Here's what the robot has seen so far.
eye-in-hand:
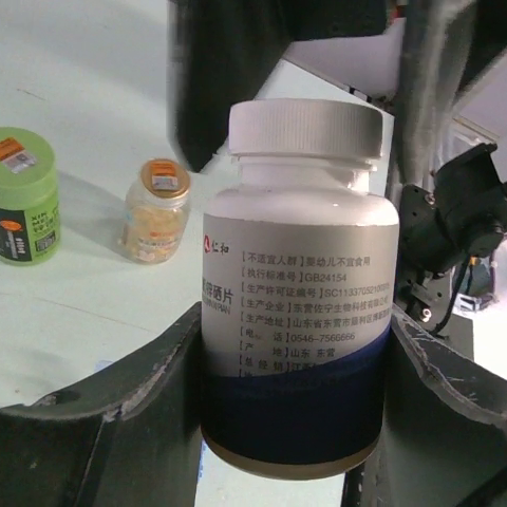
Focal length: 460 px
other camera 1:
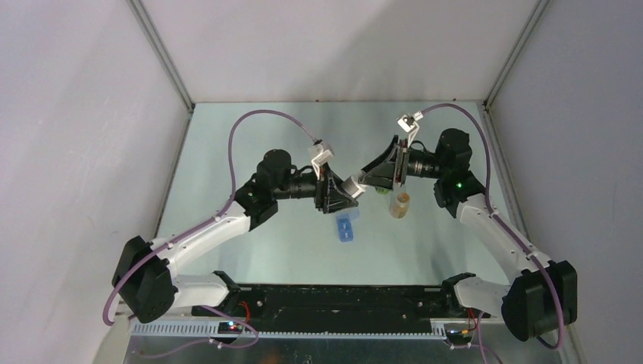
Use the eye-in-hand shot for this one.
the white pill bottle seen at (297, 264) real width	4.7 cm
